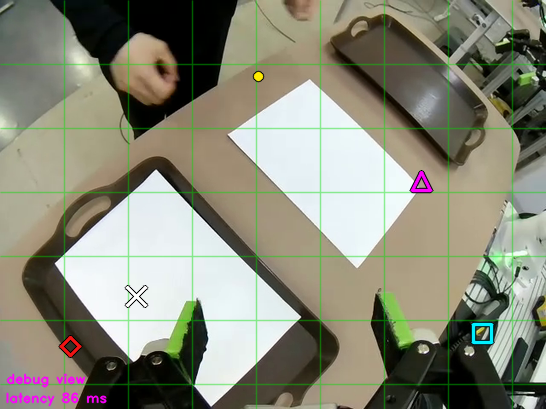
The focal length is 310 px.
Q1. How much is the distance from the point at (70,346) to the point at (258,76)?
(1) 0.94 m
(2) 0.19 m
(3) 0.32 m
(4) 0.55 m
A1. 4

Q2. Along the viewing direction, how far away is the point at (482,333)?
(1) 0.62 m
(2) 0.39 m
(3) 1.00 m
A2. 1

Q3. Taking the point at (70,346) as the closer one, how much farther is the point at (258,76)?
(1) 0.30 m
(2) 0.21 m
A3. 2

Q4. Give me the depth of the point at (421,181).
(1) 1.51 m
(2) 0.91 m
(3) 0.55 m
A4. 3

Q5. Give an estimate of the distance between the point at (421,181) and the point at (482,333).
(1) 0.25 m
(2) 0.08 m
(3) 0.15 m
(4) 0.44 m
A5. 4

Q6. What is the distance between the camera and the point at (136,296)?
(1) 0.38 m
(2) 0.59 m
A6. 1

